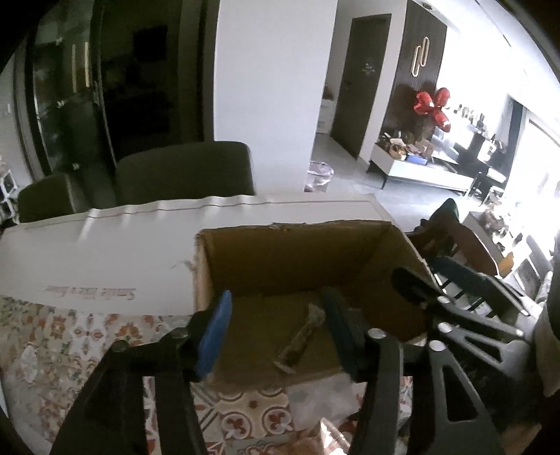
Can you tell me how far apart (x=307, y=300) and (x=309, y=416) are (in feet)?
0.573

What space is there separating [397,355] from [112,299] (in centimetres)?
39.8

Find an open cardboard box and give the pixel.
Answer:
(265, 245)

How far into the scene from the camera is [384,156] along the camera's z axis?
1.940 metres

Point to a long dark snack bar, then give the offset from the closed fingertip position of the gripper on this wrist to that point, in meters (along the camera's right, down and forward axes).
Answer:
(300, 337), offset (0.032, 0.102, 0.141)

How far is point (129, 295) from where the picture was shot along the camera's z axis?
29.2 centimetres

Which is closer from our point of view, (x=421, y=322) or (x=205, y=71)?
(x=421, y=322)

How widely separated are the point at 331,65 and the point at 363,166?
1897 mm

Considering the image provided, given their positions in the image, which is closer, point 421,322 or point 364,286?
point 421,322

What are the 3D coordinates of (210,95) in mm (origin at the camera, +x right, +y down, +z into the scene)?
(-344, -729, 889)

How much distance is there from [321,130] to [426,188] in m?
1.852

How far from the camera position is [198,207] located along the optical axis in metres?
0.460

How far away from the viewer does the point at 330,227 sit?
0.234m

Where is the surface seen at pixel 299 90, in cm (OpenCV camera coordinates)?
(11.8, -80.2, 96.5)

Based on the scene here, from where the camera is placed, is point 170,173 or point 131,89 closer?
point 170,173

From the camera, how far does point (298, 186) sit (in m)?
1.462

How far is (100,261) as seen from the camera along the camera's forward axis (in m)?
0.325

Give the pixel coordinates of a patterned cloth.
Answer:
(63,336)

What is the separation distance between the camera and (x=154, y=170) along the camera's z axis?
445 millimetres

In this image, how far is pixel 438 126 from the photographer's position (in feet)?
5.341
